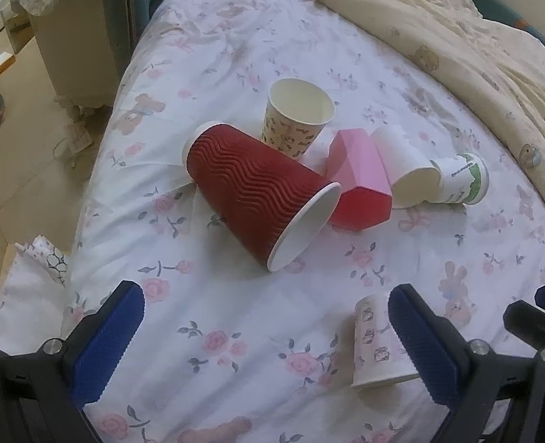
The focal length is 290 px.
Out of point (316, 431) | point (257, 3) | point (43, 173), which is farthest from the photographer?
point (43, 173)

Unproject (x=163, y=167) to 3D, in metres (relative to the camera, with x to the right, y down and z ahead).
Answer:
(-0.102, -0.050, 0.253)

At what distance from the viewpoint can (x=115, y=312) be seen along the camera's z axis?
87mm

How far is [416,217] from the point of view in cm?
30.7

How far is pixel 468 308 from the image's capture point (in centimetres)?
25.7

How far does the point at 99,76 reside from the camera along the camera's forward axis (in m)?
0.653

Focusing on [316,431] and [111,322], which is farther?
[316,431]

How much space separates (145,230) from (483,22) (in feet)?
3.751

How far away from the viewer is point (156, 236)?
0.228 meters

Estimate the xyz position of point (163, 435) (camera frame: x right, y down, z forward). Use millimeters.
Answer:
(-73, 150, 149)

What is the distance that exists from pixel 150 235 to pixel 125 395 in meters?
0.132

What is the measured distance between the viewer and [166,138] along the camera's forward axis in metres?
0.266

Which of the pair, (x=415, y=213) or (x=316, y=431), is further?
(x=415, y=213)

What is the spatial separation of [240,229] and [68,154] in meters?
0.909

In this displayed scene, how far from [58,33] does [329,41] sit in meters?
0.695

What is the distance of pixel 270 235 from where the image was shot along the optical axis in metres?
0.195

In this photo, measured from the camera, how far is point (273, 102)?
24.9cm

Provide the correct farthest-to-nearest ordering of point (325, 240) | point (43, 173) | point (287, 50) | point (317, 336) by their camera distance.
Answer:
1. point (43, 173)
2. point (287, 50)
3. point (325, 240)
4. point (317, 336)

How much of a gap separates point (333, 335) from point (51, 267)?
21.75 inches

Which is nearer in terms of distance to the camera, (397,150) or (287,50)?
(397,150)

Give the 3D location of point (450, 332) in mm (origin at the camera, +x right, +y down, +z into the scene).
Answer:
(57, 37, 76)

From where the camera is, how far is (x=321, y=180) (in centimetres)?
20.2

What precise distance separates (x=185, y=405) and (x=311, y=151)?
0.920ft
